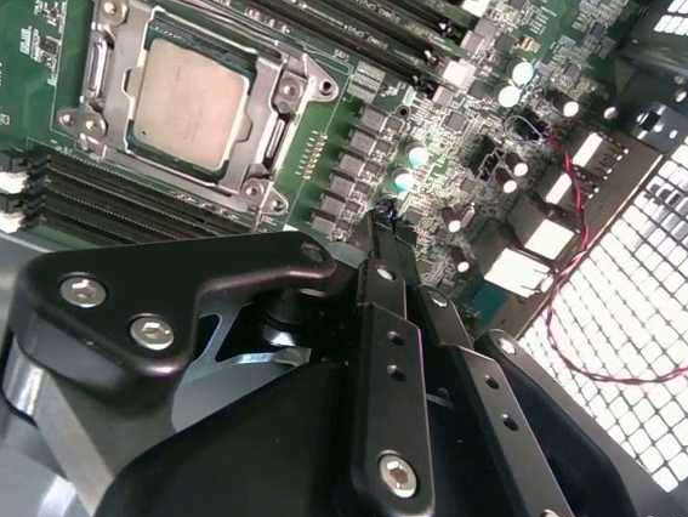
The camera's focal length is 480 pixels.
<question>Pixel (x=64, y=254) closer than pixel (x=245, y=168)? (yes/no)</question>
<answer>Yes.</answer>
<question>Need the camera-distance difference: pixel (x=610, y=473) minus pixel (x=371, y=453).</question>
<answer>2.2cm.</answer>
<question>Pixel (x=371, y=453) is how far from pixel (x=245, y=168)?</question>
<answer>16.0cm.</answer>
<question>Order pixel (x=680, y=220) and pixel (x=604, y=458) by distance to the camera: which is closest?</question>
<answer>Pixel (x=604, y=458).</answer>
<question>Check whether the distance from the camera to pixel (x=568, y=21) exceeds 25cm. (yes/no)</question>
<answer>No.</answer>
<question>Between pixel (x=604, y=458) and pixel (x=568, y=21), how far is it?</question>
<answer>15.9cm.</answer>
